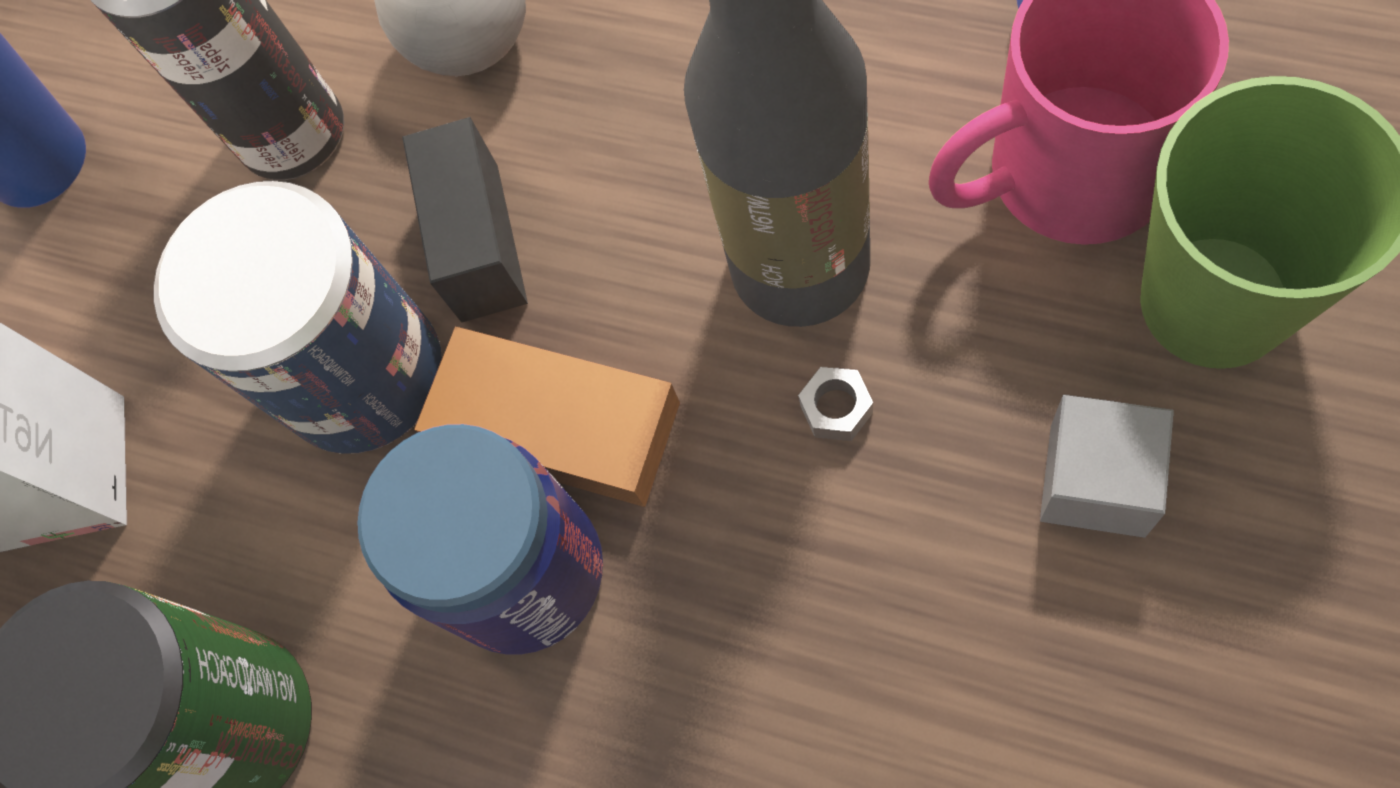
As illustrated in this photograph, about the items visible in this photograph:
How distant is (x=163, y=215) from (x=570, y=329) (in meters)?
0.21

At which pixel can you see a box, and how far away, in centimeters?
(464, 220), 53.3 centimeters

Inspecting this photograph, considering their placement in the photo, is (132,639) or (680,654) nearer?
(132,639)

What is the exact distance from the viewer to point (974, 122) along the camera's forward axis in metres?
0.48

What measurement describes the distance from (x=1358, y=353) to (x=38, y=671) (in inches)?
19.38

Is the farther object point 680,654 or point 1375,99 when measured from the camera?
point 1375,99

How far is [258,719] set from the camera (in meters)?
0.47

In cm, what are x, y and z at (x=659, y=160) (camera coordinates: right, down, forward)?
(-1.8, -10.4, 58.0)

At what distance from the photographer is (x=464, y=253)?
52.8 centimetres

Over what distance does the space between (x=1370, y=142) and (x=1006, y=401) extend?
6.26 inches

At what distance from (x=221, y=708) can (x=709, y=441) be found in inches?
8.23

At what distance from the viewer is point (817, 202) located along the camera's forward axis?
17.53 inches

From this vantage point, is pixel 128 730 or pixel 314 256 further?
pixel 314 256

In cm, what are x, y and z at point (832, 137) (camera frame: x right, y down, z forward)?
(4.2, -8.2, 41.4)

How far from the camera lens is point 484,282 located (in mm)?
537

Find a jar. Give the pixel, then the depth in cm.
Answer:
(480, 540), 42.8 cm

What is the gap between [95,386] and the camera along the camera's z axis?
1.817 ft

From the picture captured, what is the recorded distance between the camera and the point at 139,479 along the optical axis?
56.2cm

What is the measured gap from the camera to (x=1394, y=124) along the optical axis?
1.771ft
